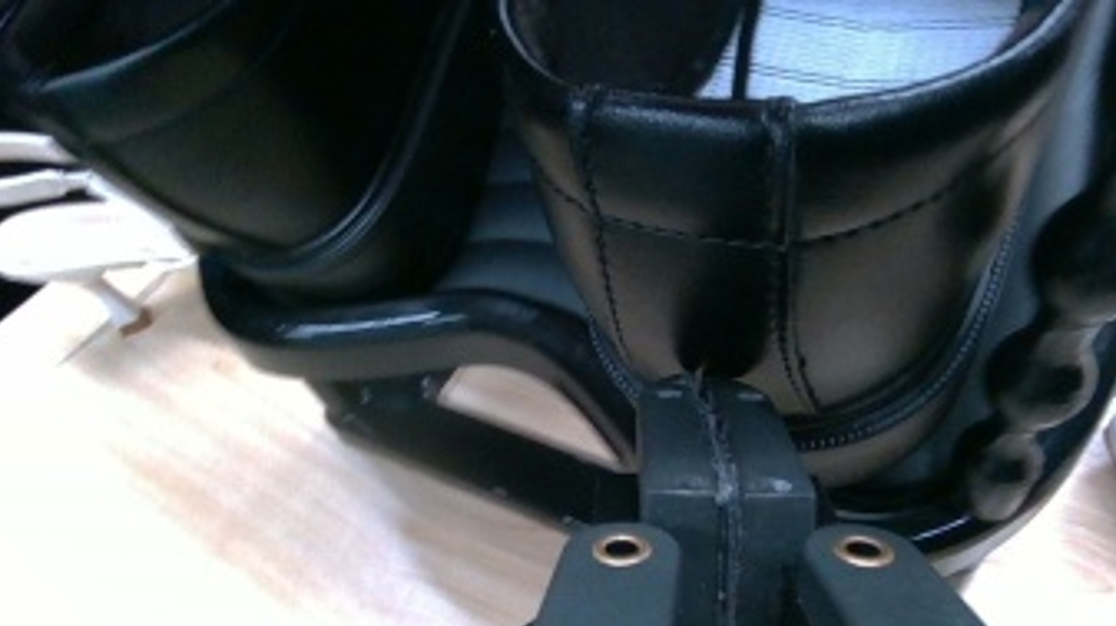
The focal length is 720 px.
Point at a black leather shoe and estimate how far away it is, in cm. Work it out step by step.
Pixel: (283, 117)
Endpoints: (71, 150), (488, 150)
Apparent size = 488 - 71 = 417 px
Real size ~ 10.0 cm
Depth = focal length * real size / apparent size = 720 * 10.0 / 417 = 17.3 cm
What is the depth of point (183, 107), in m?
0.15
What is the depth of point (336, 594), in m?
0.28
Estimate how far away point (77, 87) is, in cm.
13.9
